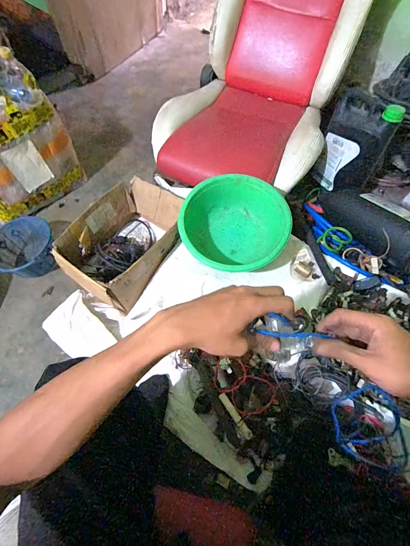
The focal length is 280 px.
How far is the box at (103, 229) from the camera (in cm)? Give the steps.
Edge pixels: (154, 185), (83, 289)
Physical span ~ 35.4 cm
Span in pixels = sqrt((154 - 83)**2 + (289 - 185)**2) = 126 px
Distance from the camera = focal length * physical span / span in pixels = 280 * 35.4 / 126 = 78.7 cm
